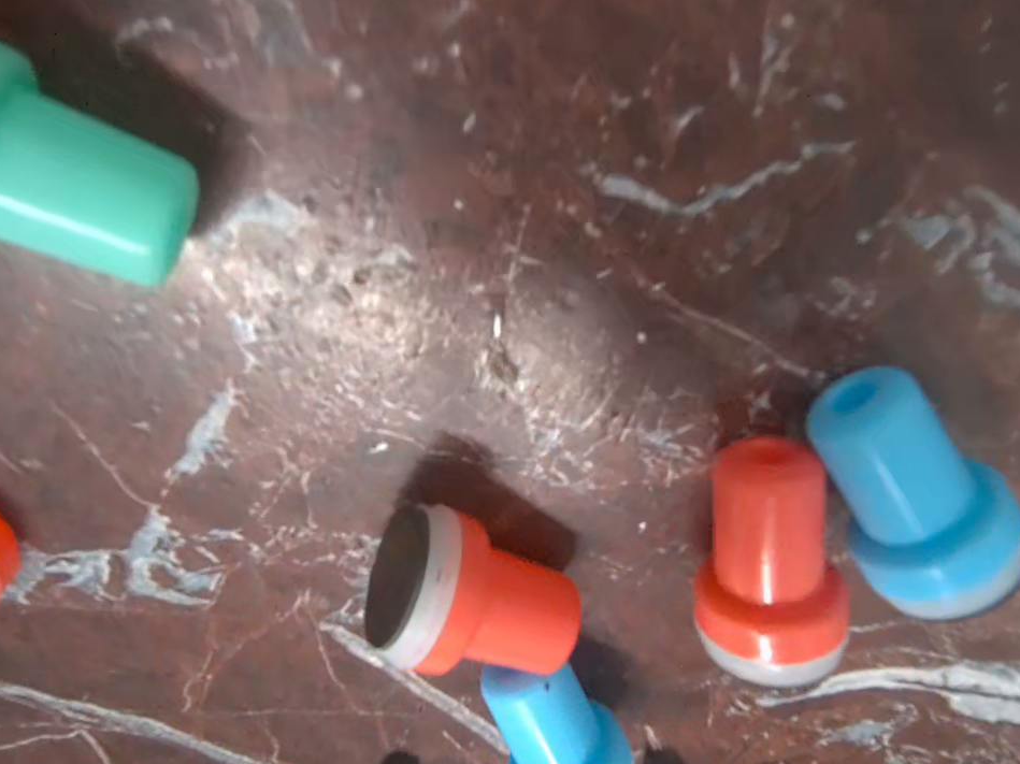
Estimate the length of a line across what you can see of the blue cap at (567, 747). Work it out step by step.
Physical size ~ 2.4 cm
Edges: (511, 763), (623, 733)
Apparent size = sqrt((623 - 511)**2 + (763 - 733)**2) = 116 px
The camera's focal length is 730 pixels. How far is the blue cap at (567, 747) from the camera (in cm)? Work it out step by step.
Distance = focal length * physical size / apparent size = 730 * 2.4 / 116 = 15.1 cm
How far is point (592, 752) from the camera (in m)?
0.145
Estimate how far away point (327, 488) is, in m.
0.136
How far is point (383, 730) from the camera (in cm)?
16.9
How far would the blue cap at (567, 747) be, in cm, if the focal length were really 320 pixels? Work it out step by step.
Distance = focal length * physical size / apparent size = 320 * 2.4 / 116 = 6.6 cm
